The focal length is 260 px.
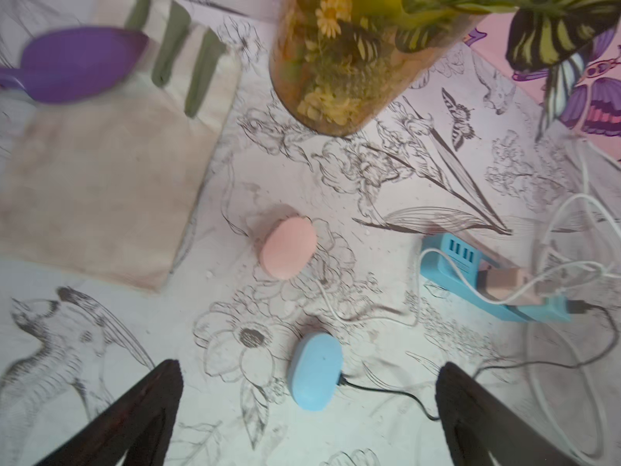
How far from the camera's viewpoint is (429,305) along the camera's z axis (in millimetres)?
316

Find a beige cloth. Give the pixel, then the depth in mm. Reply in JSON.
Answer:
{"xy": [102, 182], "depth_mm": 210}

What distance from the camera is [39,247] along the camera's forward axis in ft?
0.632

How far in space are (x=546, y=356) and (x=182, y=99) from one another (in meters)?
0.550

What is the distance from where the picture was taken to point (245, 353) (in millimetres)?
233

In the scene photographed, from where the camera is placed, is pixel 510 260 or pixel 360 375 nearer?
pixel 360 375

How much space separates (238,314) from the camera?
0.777ft

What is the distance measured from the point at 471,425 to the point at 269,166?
9.64 inches

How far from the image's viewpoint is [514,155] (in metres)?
0.439

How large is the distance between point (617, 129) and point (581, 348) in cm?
43.5

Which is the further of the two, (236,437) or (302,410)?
(302,410)

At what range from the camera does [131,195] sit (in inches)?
8.52

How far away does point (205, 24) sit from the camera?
0.276m

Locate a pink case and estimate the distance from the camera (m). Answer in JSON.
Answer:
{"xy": [290, 252], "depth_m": 0.239}

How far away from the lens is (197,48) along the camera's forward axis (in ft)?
0.829

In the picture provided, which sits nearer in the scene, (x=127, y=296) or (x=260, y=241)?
(x=127, y=296)

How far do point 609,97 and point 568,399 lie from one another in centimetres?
51.0

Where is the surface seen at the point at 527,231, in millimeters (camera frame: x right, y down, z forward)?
(341, -3, 411)

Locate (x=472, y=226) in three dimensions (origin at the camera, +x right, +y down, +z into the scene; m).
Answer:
(0.228, -0.008, 0.369)
